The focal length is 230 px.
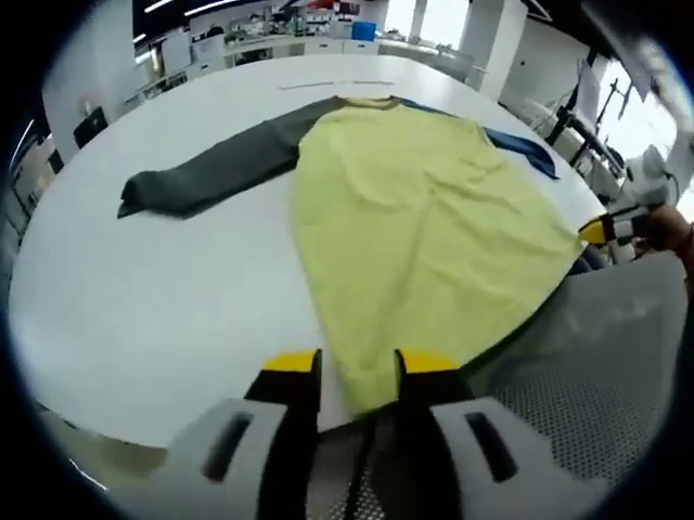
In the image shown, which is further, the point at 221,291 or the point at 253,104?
the point at 253,104

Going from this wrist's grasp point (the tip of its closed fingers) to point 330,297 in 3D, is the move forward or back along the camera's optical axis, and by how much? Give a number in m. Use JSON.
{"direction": "forward", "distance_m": 0.038}

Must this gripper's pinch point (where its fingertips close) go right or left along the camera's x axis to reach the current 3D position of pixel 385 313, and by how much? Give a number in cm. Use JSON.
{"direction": "right", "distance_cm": 2.4}

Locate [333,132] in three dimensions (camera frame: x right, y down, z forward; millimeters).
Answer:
(-30, -163, 276)

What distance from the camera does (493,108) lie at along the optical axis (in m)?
0.541

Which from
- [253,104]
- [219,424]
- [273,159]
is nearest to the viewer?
[219,424]

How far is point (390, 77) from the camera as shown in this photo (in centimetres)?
53.3

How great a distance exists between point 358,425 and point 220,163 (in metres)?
0.303

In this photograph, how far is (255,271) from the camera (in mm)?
168

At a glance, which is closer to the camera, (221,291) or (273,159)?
(221,291)

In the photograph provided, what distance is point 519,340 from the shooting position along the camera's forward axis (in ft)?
0.505

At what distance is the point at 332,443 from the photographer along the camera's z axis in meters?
0.108

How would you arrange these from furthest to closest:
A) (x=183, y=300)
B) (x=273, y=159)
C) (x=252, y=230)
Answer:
(x=273, y=159) → (x=252, y=230) → (x=183, y=300)

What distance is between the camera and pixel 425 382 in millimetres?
76

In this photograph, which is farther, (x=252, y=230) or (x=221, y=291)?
(x=252, y=230)

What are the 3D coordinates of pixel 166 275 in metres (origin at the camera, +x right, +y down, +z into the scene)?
(-0.171, 0.019, 0.154)

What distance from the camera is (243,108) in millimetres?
340

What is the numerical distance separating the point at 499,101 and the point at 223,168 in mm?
5564

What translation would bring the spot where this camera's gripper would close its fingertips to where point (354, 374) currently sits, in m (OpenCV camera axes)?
(0.001, 0.028, 0.011)

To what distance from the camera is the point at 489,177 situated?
27.1 centimetres

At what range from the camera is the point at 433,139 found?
301mm

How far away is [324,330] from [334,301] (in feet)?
0.074

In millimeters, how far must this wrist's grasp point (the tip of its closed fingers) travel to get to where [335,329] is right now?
28

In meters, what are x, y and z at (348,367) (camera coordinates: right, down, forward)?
(-0.005, 0.074, 0.137)

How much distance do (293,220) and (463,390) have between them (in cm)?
18.1

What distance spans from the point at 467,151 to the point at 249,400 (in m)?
0.380

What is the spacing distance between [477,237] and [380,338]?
140 millimetres
